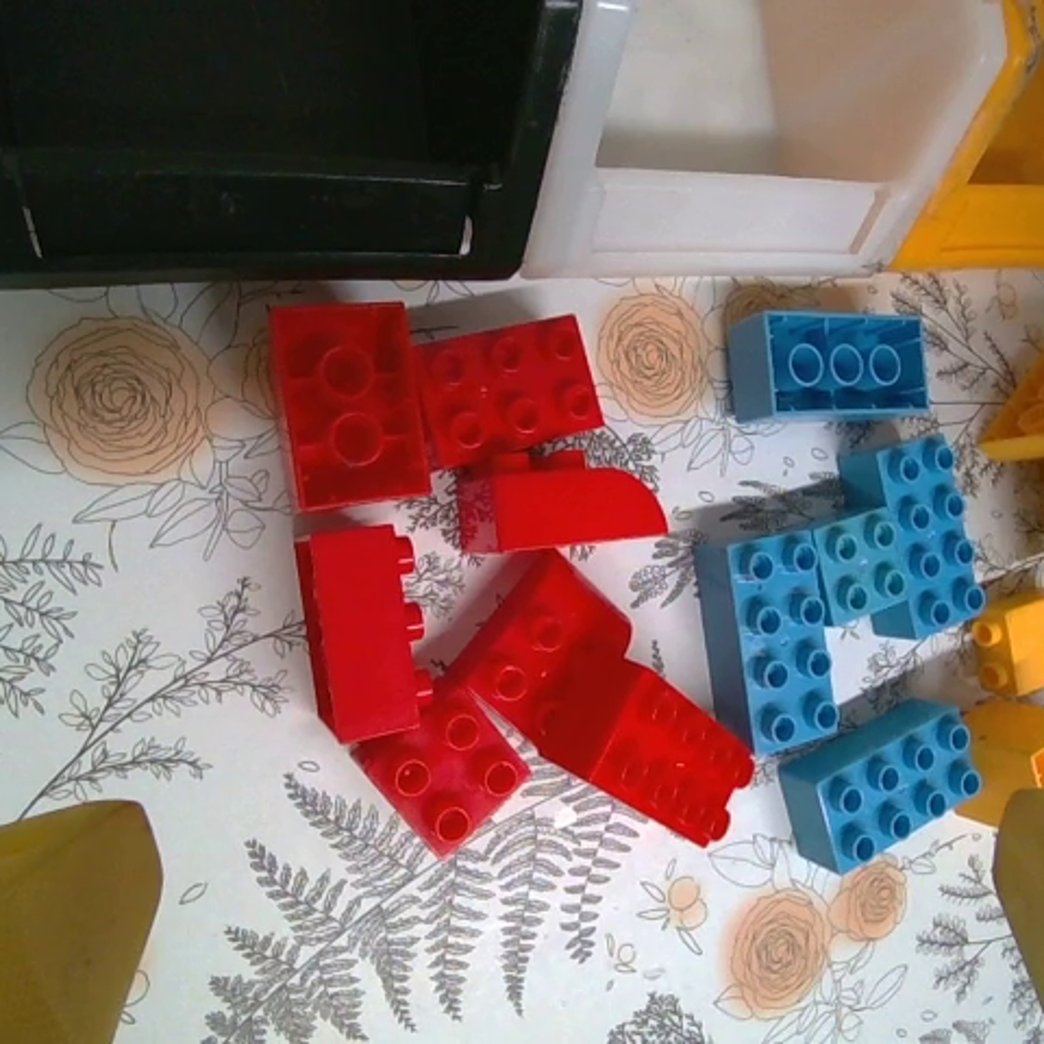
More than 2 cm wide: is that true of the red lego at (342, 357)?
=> yes
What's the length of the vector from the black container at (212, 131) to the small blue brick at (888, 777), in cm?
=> 26.7 cm
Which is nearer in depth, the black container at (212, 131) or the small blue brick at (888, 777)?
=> the black container
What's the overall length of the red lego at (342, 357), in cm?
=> 4.7 cm
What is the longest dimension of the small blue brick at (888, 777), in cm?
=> 6.5 cm
